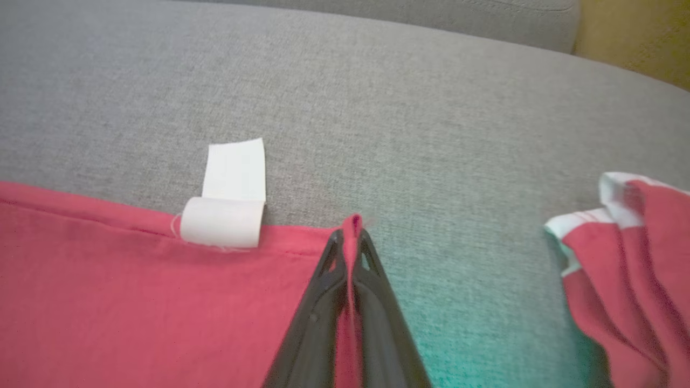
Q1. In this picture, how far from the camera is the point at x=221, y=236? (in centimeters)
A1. Roughly 9.7 centimeters.

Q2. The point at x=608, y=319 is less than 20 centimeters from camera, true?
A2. yes

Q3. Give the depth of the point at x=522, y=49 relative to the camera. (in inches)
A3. It's about 7.7 inches away.

